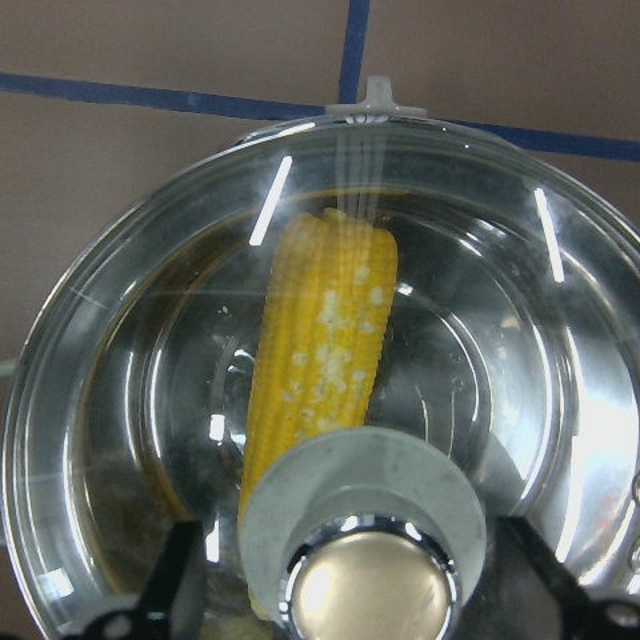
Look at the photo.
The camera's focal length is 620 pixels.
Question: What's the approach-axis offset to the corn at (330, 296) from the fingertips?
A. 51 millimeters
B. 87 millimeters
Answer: B

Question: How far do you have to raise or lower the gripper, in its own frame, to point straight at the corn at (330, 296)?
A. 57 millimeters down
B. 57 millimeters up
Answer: B

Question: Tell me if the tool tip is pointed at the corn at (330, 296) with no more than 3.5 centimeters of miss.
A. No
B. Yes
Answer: A

